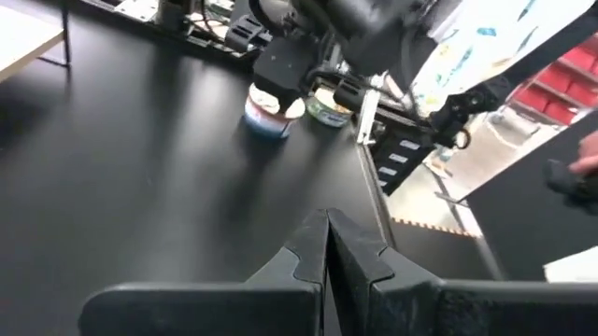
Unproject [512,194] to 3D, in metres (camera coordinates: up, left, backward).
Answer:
(-0.156, -1.409, -1.997)

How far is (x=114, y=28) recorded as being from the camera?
18.70 inches

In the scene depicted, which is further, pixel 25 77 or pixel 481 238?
pixel 481 238

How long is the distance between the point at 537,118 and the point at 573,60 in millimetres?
819

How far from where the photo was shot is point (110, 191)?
0.28 metres

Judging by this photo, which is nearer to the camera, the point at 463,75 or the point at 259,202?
the point at 259,202

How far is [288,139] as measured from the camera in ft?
1.52

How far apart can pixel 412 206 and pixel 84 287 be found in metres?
2.04

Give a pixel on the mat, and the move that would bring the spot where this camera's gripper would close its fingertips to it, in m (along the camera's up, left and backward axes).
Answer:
[187, 177], offset (0.012, 0.135, -0.223)

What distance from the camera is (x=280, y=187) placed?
1.257 ft

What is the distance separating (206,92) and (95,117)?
16.1cm

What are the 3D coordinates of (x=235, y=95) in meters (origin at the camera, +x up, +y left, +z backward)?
(0.121, 0.104, -0.486)

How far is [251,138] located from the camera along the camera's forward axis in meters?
0.43

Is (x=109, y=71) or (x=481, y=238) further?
(x=481, y=238)

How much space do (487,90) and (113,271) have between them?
692 millimetres

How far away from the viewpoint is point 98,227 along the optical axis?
257 millimetres

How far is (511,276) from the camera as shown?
1.78 meters

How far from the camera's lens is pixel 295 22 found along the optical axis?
30.8cm
